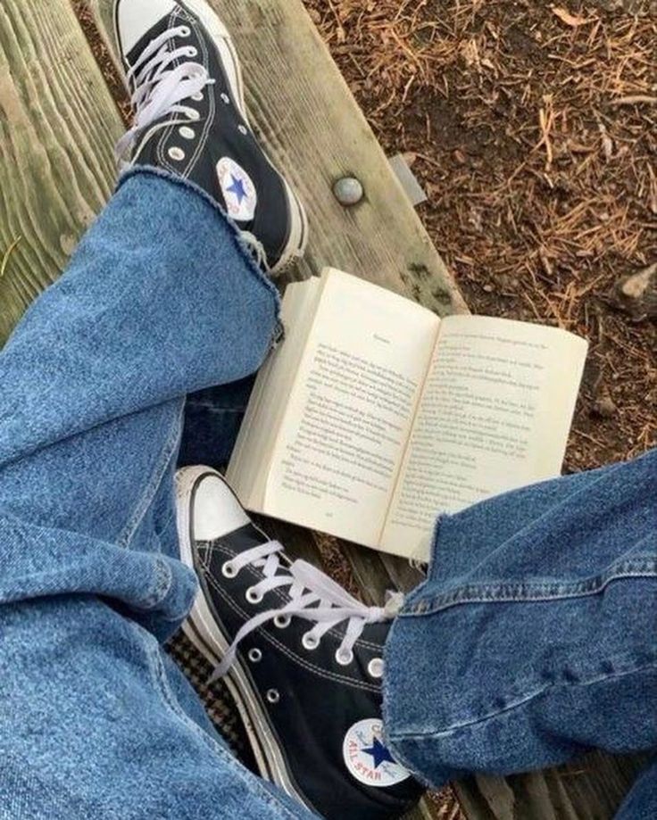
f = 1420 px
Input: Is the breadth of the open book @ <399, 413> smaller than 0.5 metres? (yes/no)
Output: Yes
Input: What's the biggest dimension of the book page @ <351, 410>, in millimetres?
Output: Looks like 164 millimetres.
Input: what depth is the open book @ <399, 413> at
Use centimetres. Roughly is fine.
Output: Roughly 95 centimetres.
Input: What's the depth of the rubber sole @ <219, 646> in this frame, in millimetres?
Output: Roughly 927 millimetres.
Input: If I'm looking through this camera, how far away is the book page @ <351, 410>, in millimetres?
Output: I'd estimate 937 millimetres.
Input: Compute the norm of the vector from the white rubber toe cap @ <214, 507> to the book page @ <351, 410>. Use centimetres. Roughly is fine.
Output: It's about 11 centimetres.
